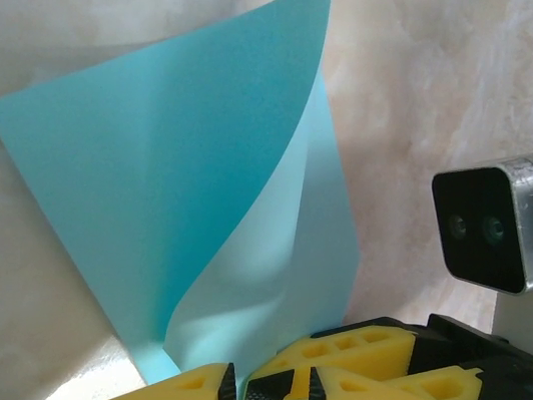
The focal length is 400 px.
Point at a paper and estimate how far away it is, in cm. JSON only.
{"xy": [179, 163], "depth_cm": 10.3}
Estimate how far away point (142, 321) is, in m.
0.105
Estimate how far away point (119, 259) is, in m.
0.097
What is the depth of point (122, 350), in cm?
10.3
